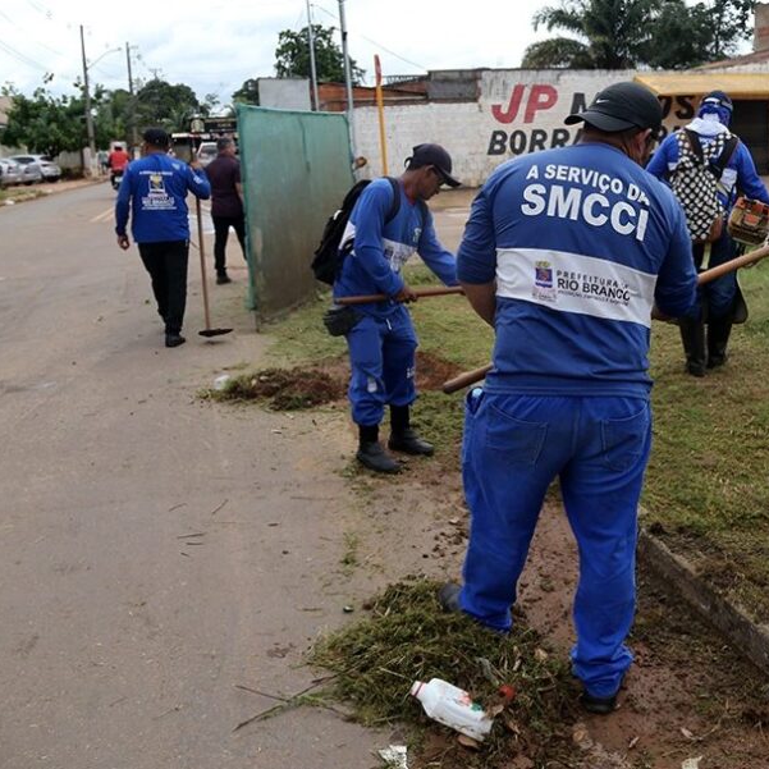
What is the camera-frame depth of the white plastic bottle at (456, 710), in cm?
327.9
